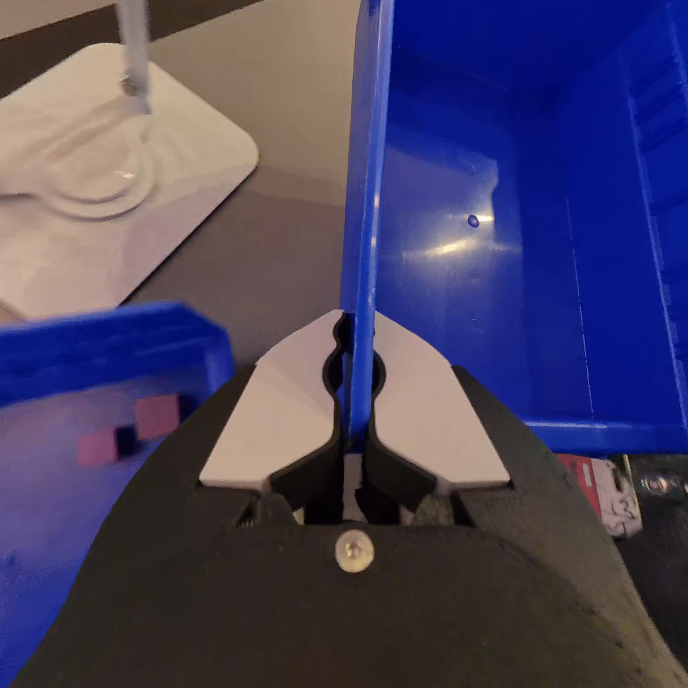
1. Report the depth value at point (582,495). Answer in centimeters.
about 5.9 cm
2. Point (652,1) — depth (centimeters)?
about 18.6 cm
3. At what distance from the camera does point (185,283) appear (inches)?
about 10.0 in
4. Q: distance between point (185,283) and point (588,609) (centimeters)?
about 27.9 cm
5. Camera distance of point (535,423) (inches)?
about 5.7 in
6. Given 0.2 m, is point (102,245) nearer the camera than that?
no
